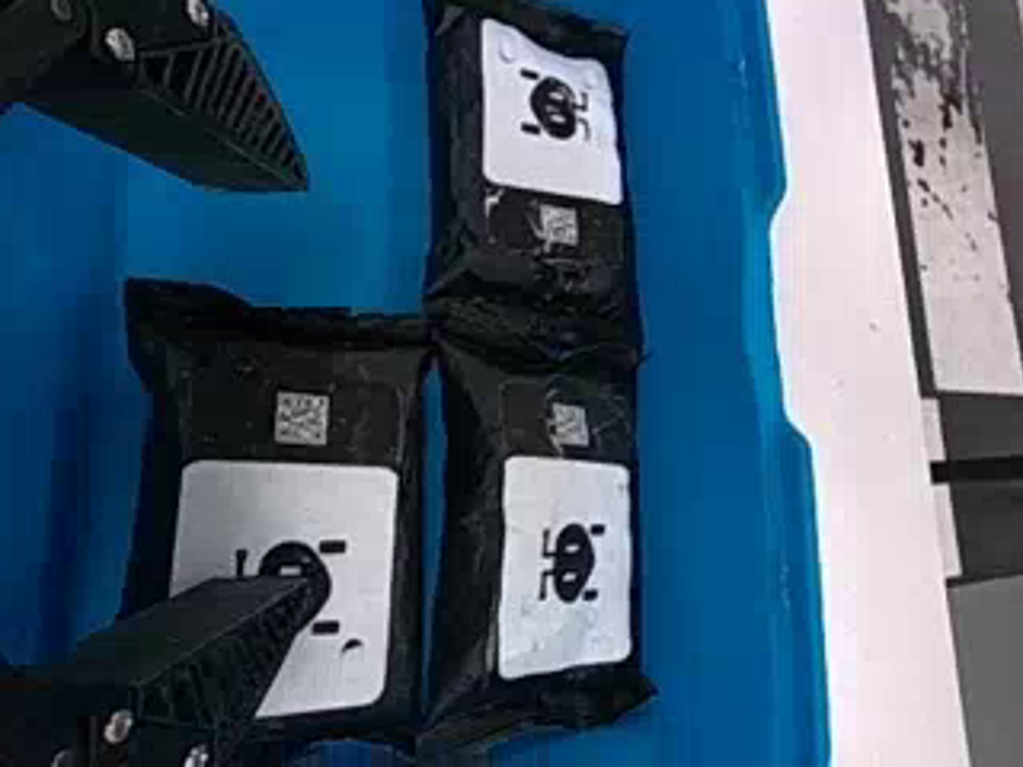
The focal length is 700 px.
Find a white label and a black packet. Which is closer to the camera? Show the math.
White label: at (567, 496), depth ≈ 22.6 cm
Black packet: at (282, 439), depth ≈ 18.9 cm
Compare the depths: 18.9 < 22.6
Closer to the camera: black packet
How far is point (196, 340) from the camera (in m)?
0.18
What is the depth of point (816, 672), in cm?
21.2
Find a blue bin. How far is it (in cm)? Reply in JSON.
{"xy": [94, 218], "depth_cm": 19.3}
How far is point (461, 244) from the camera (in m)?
0.23
